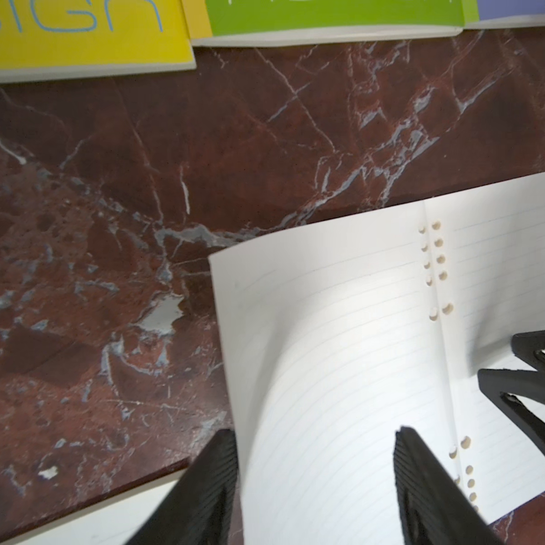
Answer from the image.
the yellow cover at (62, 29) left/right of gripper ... Left.
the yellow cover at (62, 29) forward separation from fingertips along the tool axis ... 0.082 metres.
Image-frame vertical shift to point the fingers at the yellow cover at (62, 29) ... Up.
